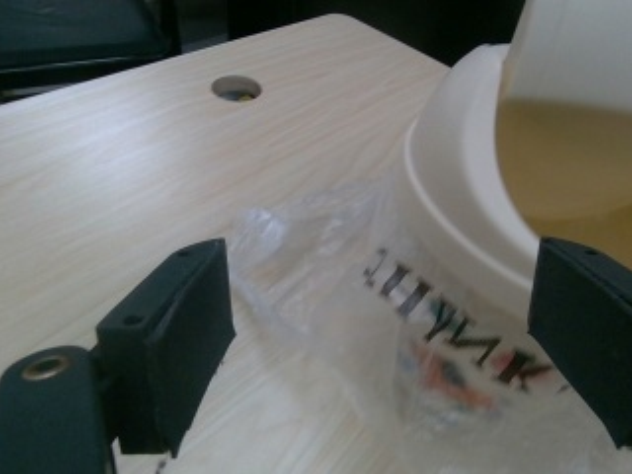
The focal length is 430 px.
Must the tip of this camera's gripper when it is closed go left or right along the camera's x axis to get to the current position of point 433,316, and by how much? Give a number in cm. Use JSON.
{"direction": "right", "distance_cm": 2.8}

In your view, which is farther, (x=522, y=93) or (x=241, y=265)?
(x=241, y=265)

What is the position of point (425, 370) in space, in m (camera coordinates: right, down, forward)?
(0.050, 0.060, 0.190)

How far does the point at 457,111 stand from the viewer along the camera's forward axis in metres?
0.143

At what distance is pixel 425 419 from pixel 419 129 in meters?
0.151

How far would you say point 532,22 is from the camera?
0.415ft

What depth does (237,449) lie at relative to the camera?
0.217 meters

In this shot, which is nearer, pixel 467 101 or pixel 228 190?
pixel 467 101

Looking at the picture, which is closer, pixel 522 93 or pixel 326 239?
pixel 522 93

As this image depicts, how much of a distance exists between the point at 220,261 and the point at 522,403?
140mm

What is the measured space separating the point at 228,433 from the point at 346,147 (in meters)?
0.260

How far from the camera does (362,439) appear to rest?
0.225 metres

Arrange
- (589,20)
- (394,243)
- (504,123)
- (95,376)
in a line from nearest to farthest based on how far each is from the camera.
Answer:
(95,376)
(589,20)
(504,123)
(394,243)

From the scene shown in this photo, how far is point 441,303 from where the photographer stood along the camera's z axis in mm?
155

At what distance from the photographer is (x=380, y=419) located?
0.232m

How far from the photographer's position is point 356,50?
0.521 m

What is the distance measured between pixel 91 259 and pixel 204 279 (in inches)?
9.09

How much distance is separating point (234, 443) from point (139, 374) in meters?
0.174

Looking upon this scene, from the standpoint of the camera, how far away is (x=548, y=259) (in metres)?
0.090

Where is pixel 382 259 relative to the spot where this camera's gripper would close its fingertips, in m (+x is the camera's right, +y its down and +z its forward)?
(0.011, 0.002, 0.061)

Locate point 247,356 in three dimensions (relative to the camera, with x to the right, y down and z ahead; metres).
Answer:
(-0.039, 0.069, 0.249)

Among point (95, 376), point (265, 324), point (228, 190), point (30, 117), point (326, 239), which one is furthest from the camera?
point (30, 117)

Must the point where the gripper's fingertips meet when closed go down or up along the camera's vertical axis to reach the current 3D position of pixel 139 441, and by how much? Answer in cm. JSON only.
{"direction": "down", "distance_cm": 2.5}

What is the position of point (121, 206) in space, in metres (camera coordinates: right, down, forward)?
(-0.138, -0.022, 0.313)

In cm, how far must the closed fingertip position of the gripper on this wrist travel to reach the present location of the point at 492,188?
5.0

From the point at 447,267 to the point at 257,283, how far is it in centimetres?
14.8

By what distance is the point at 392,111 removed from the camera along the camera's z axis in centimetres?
43.9
